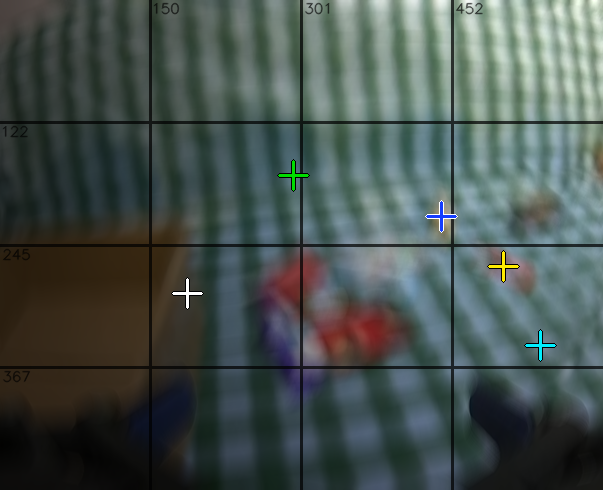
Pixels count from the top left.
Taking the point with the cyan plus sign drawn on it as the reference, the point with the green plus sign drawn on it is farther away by 0.314 m.
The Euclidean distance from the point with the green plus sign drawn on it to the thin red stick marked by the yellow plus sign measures 0.391 m.
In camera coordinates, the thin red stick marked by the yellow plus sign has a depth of 0.573 m.
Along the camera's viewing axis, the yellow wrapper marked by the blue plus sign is 0.666 m out.
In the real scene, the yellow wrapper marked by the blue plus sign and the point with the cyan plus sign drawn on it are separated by 0.290 m, point to point.
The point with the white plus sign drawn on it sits 0.441 m from the camera.
